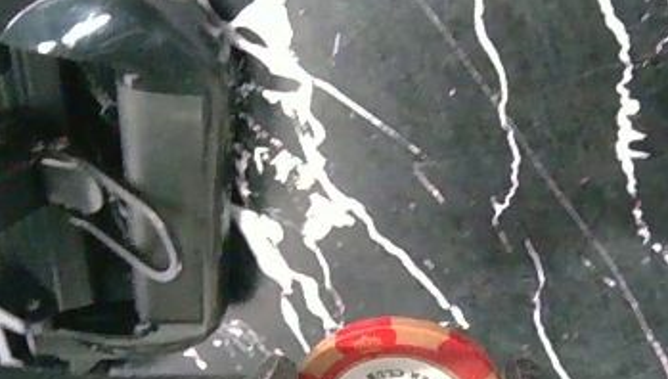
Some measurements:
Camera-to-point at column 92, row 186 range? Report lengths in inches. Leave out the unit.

9.2

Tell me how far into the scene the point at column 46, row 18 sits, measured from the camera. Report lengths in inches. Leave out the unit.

7.5

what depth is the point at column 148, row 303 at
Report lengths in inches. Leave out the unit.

10.1

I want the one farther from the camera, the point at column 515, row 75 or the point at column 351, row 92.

point at column 351, row 92

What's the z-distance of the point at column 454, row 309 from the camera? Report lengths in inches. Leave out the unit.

8.3

